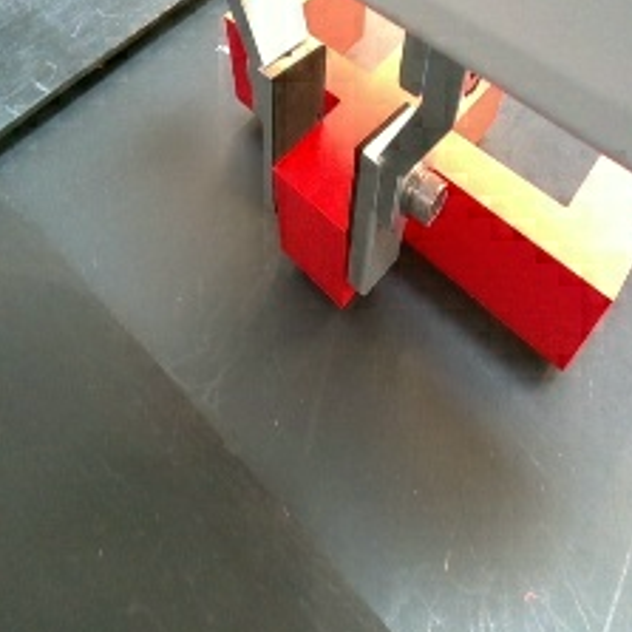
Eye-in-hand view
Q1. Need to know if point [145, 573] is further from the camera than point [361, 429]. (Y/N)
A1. N

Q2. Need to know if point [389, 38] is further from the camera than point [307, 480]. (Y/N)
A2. Y

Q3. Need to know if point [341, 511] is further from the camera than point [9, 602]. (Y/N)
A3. Y

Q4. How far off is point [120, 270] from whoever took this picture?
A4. 16.7 centimetres

